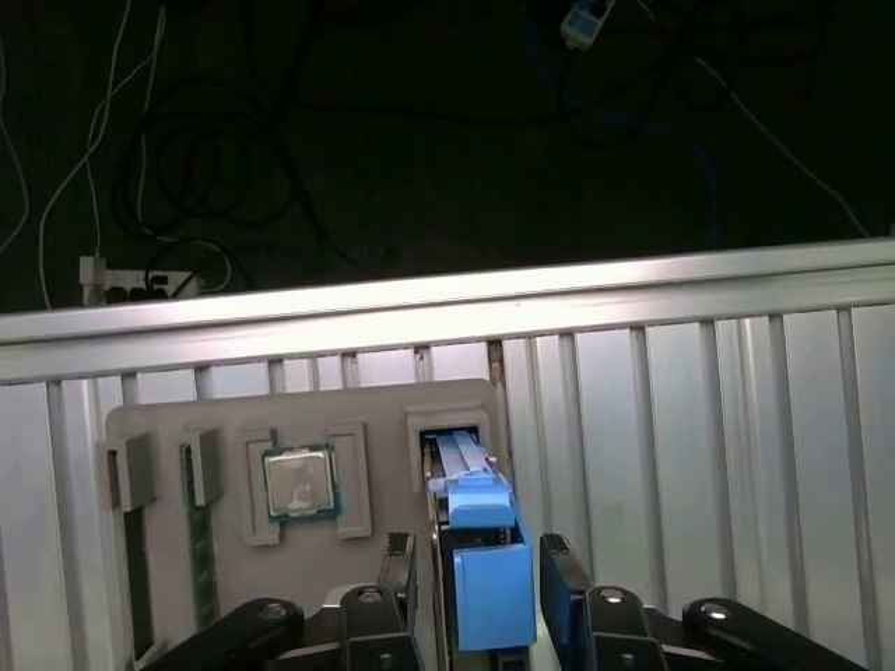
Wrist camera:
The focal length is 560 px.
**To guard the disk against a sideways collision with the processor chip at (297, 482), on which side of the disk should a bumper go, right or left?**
Left

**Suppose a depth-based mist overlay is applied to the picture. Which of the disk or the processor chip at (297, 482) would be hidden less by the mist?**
The disk

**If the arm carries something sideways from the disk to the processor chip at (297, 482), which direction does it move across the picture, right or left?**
Left

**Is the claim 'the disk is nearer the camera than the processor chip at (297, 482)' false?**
No

